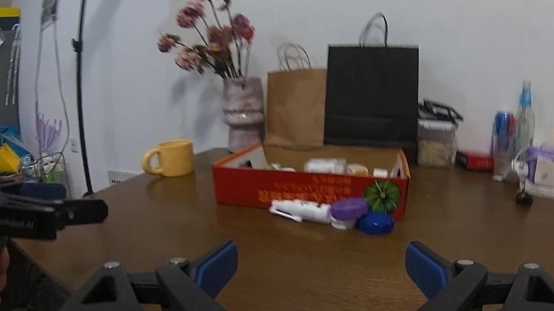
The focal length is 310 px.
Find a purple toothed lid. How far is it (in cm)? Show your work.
Pixel: (354, 207)
Edges: (330, 211), (367, 206)
Size in the image = sqrt((367 - 330)^2 + (211 - 206)^2) = 37 px
Physical size: about 5.2 cm
Depth = focal length * physical size / size in the image = 310 * 5.2 / 37 = 43.6 cm
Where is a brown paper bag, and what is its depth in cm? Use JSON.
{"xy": [295, 93], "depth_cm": 89.0}
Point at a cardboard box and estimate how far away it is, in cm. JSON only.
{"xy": [239, 185], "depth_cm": 49.7}
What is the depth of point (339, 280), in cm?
31.5
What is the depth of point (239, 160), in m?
0.591
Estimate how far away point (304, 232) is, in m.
0.424
